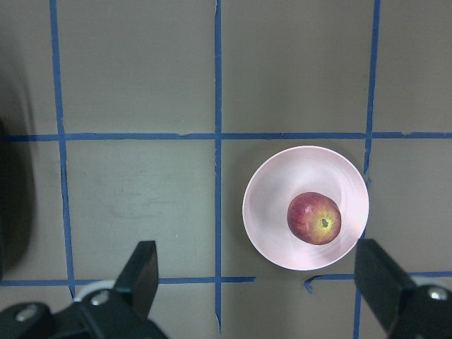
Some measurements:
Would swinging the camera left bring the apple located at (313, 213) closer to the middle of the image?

No.

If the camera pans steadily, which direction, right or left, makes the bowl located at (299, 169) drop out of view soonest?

Left.

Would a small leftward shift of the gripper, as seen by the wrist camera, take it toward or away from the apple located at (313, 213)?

Away from.

